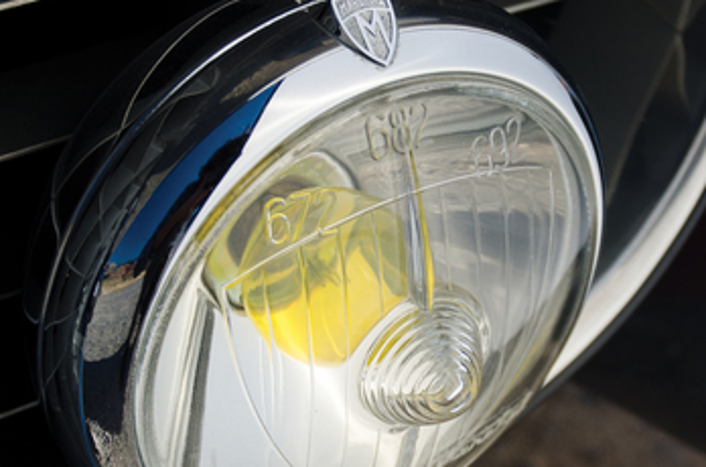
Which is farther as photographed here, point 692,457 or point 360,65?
point 692,457

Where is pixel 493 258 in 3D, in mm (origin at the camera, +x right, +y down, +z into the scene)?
(120, 21, 1007)

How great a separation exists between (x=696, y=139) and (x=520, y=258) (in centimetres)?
30

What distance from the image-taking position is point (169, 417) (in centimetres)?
91

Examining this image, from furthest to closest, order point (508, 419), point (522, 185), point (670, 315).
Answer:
point (670, 315)
point (508, 419)
point (522, 185)

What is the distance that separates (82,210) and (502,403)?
0.47 meters

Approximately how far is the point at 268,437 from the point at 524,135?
314 mm

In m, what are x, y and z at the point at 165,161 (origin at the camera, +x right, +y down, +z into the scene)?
(-0.12, -0.05, 0.80)

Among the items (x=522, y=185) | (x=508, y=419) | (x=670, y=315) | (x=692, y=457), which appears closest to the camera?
(x=522, y=185)

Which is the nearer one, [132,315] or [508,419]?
[132,315]

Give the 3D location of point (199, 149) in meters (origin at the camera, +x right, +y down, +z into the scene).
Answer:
(-0.10, -0.05, 0.79)

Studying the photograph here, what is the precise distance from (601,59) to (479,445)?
0.42m

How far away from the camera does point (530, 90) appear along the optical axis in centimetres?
92

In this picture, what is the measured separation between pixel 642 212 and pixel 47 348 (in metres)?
0.65

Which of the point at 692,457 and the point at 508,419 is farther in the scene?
the point at 692,457

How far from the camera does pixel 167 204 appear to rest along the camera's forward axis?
793 millimetres

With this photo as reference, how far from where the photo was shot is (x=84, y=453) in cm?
91

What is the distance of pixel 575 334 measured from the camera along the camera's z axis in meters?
1.25

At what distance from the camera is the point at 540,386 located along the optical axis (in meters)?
1.20

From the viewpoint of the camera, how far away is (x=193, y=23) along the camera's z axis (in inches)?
34.9

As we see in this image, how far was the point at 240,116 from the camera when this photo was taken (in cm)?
79

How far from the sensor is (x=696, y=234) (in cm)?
141

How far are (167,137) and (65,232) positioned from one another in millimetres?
109
